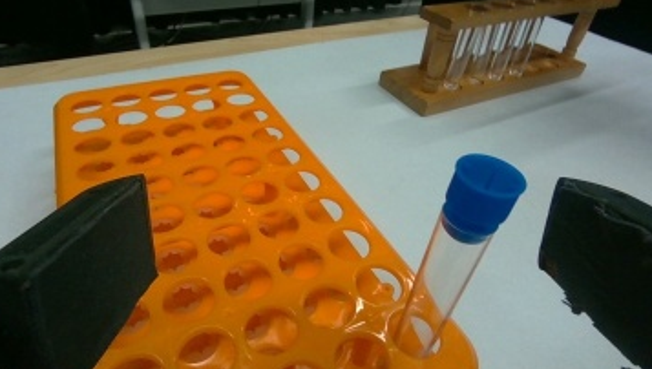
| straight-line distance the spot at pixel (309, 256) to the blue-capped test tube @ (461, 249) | 7.4 cm |
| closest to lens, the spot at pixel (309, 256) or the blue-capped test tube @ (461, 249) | the blue-capped test tube @ (461, 249) |
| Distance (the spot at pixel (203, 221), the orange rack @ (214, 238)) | 1.0 cm |
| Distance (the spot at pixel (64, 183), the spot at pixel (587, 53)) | 59.5 cm |
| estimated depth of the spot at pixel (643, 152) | 34.6 cm |
